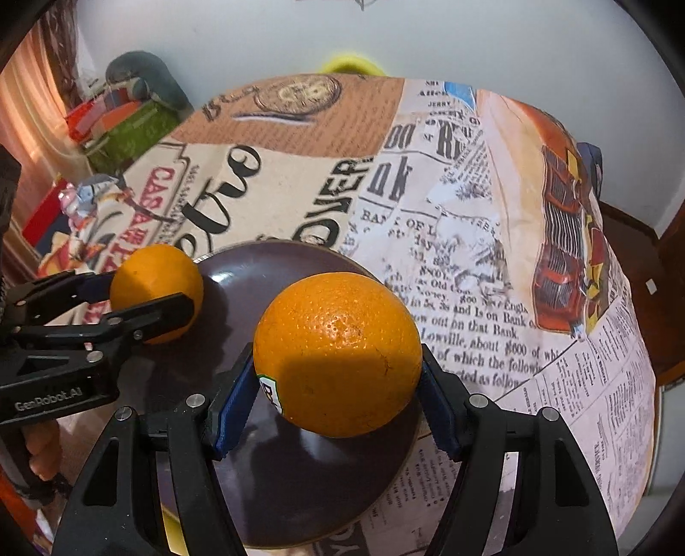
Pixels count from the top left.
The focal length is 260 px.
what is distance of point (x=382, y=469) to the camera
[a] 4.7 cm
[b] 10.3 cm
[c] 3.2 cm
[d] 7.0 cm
b
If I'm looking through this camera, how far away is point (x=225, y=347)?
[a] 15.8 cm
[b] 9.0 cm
a
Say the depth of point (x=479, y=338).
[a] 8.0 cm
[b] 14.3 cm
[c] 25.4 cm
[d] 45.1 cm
b
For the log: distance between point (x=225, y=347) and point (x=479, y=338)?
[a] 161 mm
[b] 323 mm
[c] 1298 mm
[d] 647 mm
a
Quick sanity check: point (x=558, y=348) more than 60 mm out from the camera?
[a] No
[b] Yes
b
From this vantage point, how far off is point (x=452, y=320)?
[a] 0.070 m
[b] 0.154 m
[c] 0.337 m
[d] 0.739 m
b
